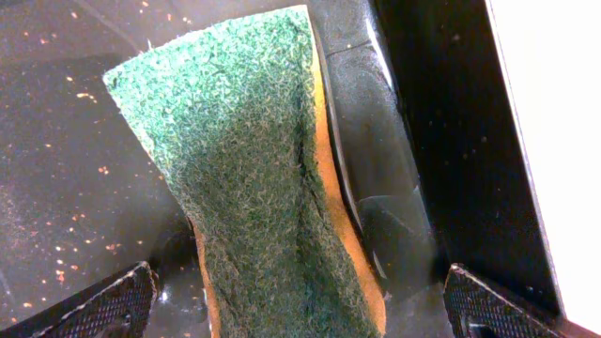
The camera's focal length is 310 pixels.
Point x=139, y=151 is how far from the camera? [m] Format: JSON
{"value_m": 0.099}
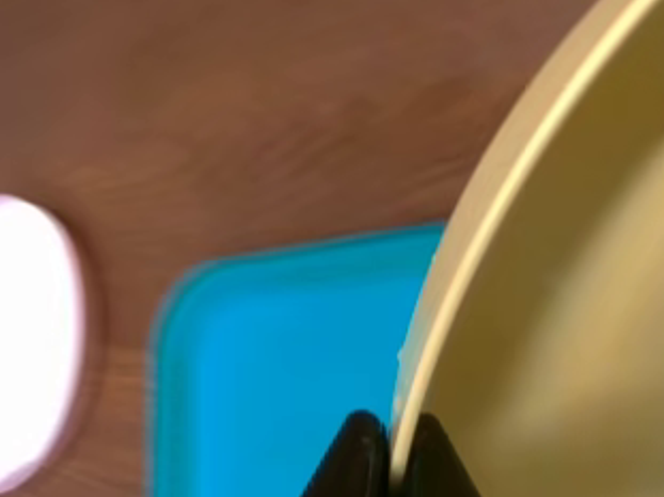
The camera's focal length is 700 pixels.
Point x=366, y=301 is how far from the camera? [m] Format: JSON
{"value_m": 0.318}
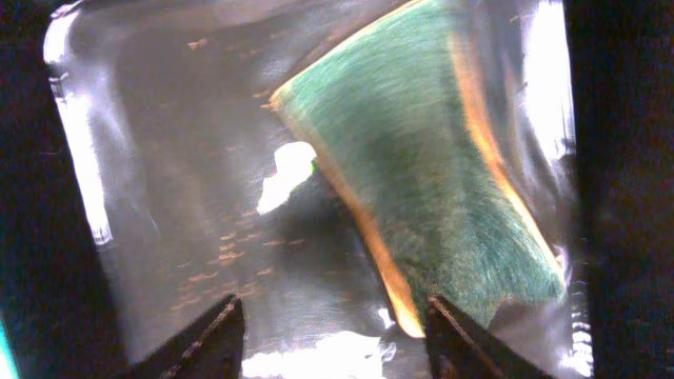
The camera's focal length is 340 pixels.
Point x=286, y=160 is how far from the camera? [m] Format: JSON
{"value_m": 0.124}
